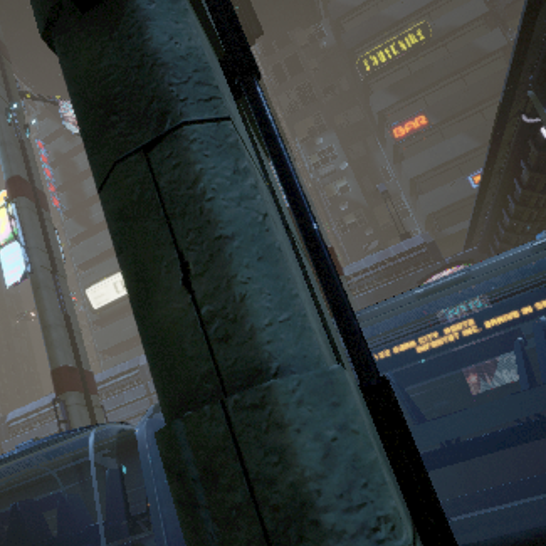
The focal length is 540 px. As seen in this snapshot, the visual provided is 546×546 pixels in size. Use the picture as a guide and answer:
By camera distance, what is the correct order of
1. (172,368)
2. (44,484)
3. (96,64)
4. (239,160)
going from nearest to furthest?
(172,368), (239,160), (96,64), (44,484)

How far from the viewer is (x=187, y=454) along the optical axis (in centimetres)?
184

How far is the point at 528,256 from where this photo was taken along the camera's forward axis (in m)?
6.88

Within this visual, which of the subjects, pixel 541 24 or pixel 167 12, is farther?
pixel 541 24

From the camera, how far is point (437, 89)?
146 ft

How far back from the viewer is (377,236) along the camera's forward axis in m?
43.5

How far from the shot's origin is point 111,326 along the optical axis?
154ft

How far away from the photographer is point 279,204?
350 cm

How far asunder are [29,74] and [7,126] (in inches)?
985

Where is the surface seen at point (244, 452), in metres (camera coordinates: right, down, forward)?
(-0.10, 0.61, 1.75)

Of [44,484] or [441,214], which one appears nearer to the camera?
[44,484]

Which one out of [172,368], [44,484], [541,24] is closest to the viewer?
[172,368]

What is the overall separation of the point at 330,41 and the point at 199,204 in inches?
2076

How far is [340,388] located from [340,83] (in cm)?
5070

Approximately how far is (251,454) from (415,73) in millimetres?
46680

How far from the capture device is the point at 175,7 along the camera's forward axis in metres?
2.57

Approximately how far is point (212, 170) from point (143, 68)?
594 mm

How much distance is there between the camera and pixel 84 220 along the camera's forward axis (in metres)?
51.2

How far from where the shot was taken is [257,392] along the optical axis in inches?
71.1

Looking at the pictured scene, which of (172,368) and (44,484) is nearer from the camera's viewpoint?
(172,368)

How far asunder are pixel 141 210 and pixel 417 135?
43.8 m

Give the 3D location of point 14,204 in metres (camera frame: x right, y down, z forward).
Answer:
(-11.01, -2.94, 22.11)

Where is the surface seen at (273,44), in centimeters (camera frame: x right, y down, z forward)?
(-64, -1888, 5091)
